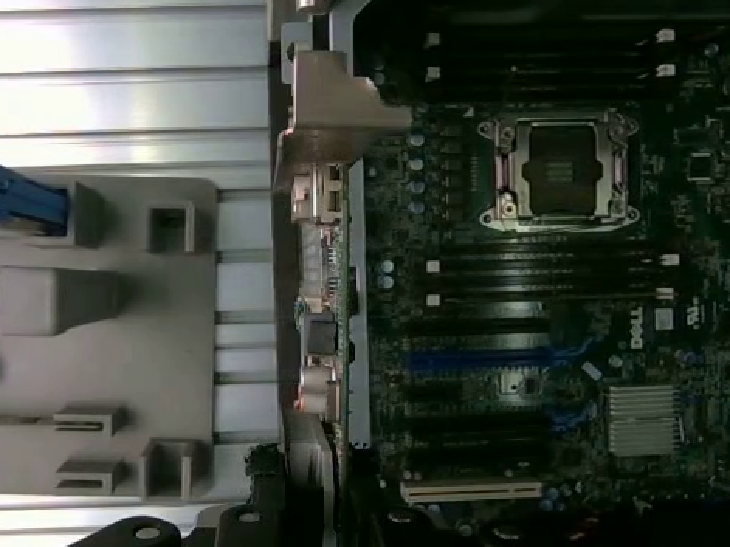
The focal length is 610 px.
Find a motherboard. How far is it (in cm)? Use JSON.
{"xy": [571, 209], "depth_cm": 37.8}
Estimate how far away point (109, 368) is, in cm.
39.5
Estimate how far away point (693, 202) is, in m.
0.383
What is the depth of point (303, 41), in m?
0.244
